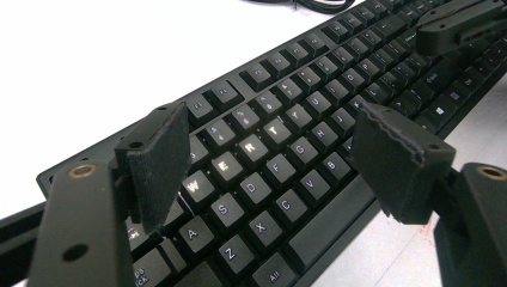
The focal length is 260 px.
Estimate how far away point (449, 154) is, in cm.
7.4
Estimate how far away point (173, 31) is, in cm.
21.2
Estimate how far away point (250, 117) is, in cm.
15.8
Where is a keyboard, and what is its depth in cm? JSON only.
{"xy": [275, 205], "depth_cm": 13.8}
